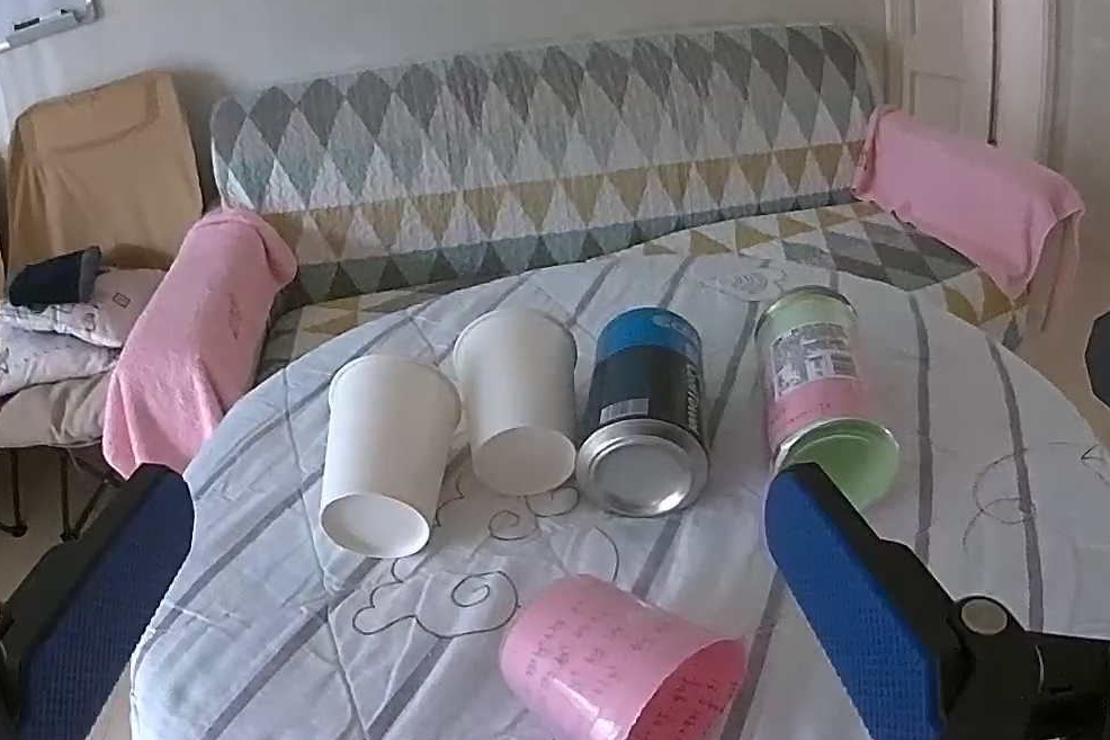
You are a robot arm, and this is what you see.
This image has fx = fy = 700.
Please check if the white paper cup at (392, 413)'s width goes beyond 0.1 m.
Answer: No
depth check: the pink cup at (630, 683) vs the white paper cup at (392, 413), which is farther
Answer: The white paper cup
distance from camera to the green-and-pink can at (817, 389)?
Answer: About 0.289 m
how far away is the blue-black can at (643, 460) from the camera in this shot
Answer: About 0.300 m
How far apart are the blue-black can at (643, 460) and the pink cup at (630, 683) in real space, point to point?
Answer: About 0.130 m
